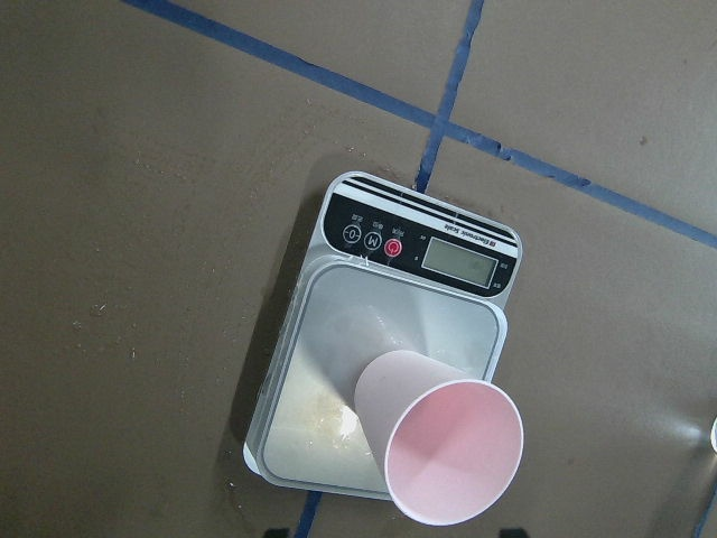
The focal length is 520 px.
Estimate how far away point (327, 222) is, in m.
0.33
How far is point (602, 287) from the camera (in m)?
0.42
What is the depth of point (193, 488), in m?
0.35
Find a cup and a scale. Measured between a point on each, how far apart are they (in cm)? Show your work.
Cup: pixel (441, 428), depth ≈ 31.3 cm
Scale: pixel (407, 271), depth ≈ 34.7 cm
Gap across the image ≈ 9.6 cm
Depth gap = 34.7 − 31.3 = 3.4 cm
Distance = √(gap across the image² + depth gap²) = √(9.6² + 3.4²) = 10.2 cm
